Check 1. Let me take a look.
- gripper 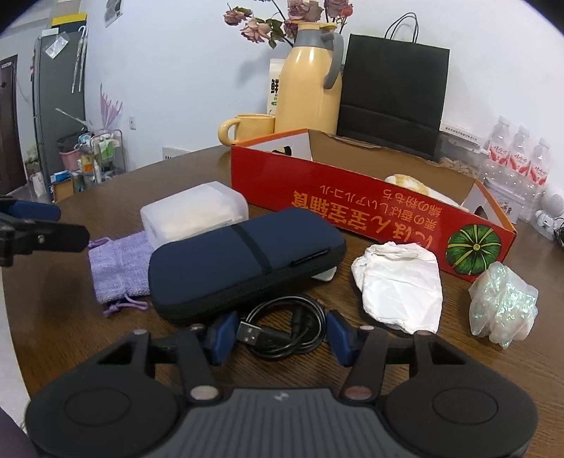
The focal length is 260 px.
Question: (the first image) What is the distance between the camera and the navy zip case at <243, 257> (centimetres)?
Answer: 16.4cm.

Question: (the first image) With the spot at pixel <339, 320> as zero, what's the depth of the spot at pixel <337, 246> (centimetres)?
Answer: 6.8cm.

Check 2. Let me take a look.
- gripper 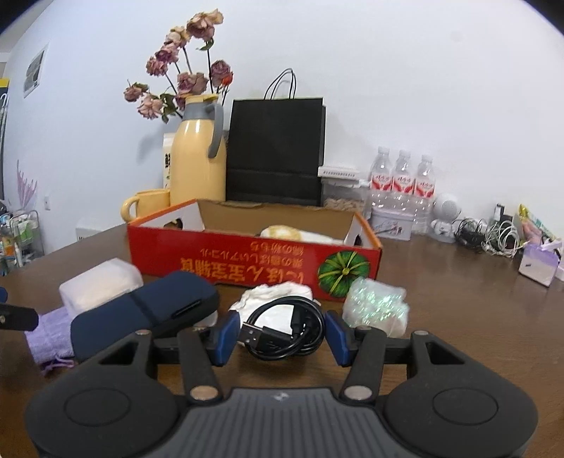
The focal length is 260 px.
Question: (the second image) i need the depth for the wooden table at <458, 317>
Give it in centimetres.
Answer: 27.4cm.

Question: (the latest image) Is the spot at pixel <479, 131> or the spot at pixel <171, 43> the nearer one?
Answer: The spot at pixel <171, 43>.

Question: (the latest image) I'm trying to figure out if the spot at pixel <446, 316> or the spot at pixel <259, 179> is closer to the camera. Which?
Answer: The spot at pixel <446, 316>.

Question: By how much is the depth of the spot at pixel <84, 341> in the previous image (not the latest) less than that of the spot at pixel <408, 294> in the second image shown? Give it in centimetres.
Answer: 19.8cm.

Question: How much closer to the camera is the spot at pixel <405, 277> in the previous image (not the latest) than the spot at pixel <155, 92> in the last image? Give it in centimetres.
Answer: 56.4cm.

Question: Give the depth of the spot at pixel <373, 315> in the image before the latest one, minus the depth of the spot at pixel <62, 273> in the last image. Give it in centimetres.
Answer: -14.4cm.

